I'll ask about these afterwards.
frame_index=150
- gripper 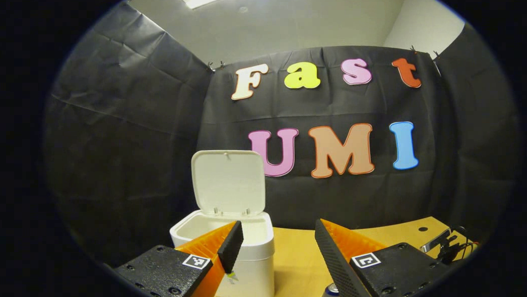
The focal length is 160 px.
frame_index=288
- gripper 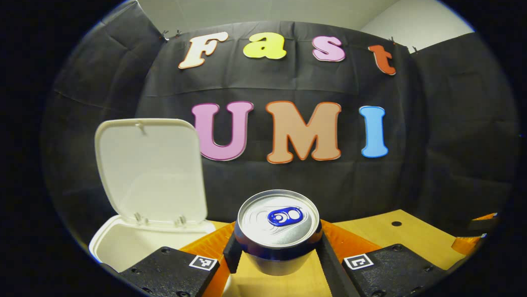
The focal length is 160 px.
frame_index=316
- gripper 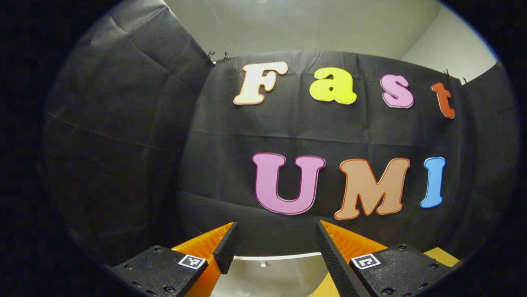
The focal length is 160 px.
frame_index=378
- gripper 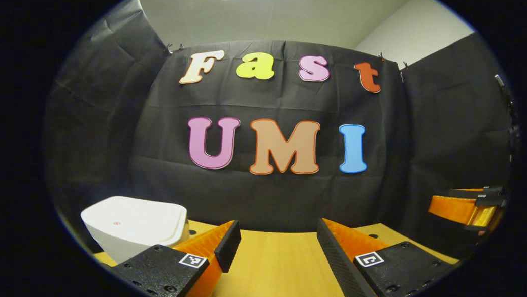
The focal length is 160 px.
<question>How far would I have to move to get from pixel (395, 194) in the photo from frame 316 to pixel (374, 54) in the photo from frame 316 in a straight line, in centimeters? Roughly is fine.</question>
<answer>212 cm</answer>
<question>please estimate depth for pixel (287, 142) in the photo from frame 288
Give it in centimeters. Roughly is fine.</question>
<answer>70 cm</answer>
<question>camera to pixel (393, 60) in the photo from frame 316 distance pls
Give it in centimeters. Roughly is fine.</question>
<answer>55 cm</answer>
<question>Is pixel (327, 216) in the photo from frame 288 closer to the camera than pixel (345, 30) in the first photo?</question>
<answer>yes</answer>
